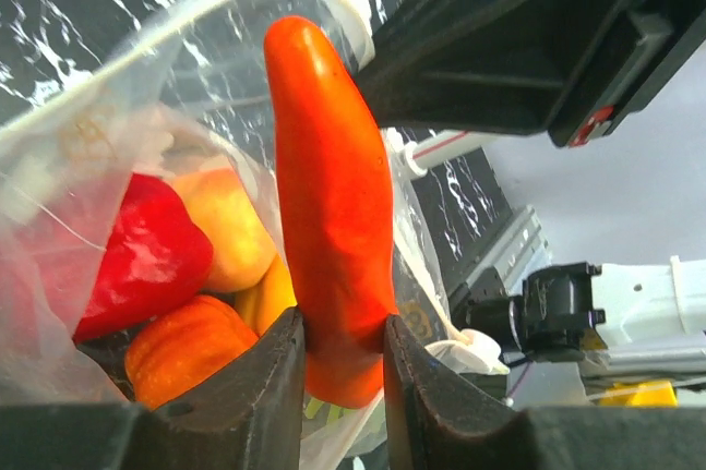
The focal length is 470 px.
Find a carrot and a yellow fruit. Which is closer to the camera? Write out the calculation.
Carrot: pixel (332, 163), depth ≈ 9.4 cm
Yellow fruit: pixel (262, 302), depth ≈ 26.3 cm
Depths: 9.4 < 26.3
Answer: carrot
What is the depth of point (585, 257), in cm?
72.9
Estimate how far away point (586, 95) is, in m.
0.15
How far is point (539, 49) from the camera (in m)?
0.15
